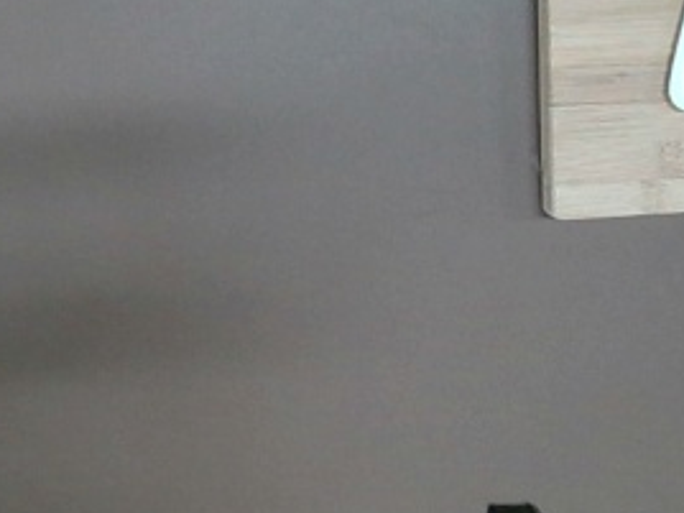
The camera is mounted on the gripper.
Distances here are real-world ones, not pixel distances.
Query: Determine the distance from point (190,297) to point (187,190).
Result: Best guess: 5.3 centimetres.
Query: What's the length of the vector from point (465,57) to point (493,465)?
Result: Roughly 20.7 centimetres in a straight line.
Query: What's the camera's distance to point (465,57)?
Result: Its depth is about 47.1 centimetres.
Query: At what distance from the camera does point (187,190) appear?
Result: 47.2 centimetres from the camera.
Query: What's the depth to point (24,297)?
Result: Estimated at 47.5 centimetres.
